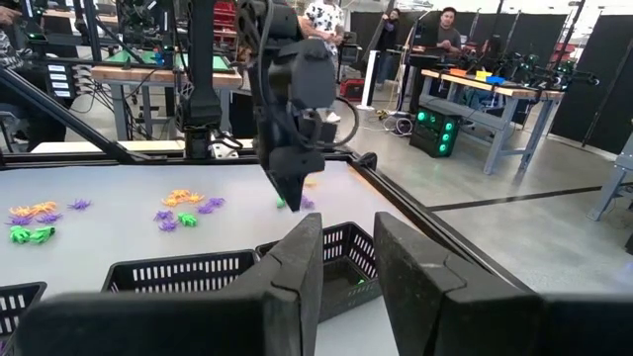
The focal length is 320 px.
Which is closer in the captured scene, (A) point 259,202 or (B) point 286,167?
(B) point 286,167

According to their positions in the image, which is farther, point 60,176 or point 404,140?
point 404,140

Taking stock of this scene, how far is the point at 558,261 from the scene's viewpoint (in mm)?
1986

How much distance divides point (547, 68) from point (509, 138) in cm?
84.9

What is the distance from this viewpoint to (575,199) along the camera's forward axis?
2.89 m

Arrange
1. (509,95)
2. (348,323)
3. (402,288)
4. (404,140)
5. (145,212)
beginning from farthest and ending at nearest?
(404,140), (509,95), (145,212), (348,323), (402,288)

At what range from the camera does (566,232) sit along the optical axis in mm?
2331

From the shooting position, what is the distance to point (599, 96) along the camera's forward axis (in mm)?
4083

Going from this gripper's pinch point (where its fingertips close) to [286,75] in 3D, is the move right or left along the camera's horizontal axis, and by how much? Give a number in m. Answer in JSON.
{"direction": "left", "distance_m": 0.045}

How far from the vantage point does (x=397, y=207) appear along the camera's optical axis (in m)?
0.63

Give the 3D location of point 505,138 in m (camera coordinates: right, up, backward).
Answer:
(1.851, 0.379, -3.118)

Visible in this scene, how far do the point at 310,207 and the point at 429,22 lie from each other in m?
3.77

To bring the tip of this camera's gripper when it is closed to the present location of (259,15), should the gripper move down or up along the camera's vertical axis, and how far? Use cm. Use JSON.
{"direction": "up", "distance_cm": 21.6}

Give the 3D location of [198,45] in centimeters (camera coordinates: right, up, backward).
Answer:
(-22.3, 24.9, -60.4)

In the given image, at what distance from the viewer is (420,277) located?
0.07 metres

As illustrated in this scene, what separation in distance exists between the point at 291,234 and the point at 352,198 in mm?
573

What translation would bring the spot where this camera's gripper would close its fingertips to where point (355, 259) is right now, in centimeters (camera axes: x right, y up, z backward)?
(4.6, -10.0, -35.4)

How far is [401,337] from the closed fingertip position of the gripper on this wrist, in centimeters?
3.7

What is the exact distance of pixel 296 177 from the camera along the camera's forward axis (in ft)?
1.47

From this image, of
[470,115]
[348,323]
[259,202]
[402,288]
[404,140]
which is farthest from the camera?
[404,140]

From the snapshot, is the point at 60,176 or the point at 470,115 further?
the point at 470,115

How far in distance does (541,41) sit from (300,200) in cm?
478.5

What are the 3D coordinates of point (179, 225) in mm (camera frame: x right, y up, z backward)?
(-218, -77, -510)

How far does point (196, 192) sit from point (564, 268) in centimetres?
223.9

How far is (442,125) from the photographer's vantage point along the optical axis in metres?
3.39

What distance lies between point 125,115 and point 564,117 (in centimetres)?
535.7

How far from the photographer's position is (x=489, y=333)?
0.157ft
